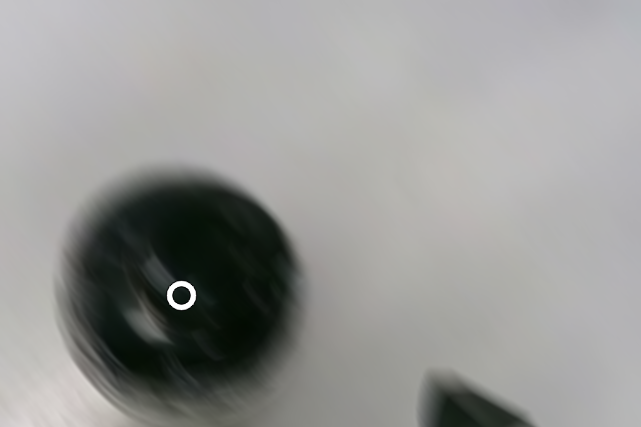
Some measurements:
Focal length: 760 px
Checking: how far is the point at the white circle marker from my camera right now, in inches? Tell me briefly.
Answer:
Close to 6.2 inches.
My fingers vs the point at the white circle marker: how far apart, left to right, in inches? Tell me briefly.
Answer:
Just about 0.2 inches left.
